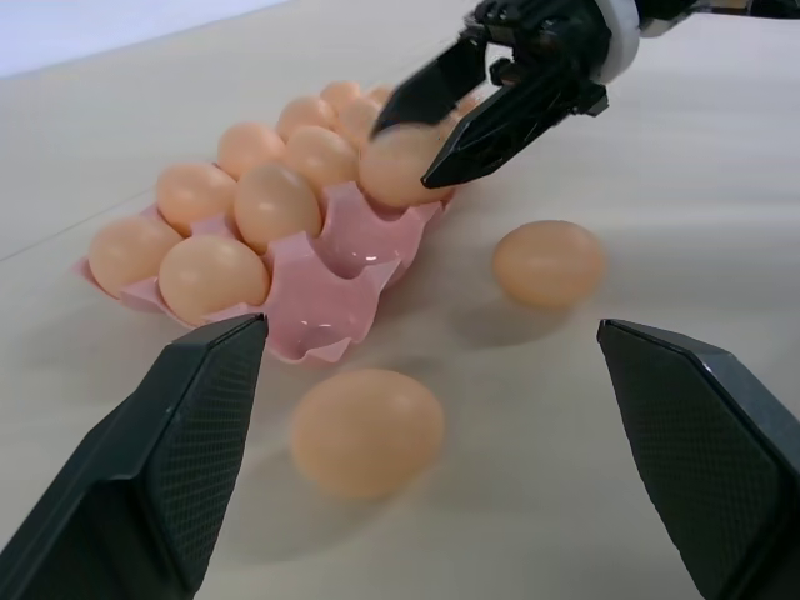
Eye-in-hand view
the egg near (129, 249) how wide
~3.9 cm
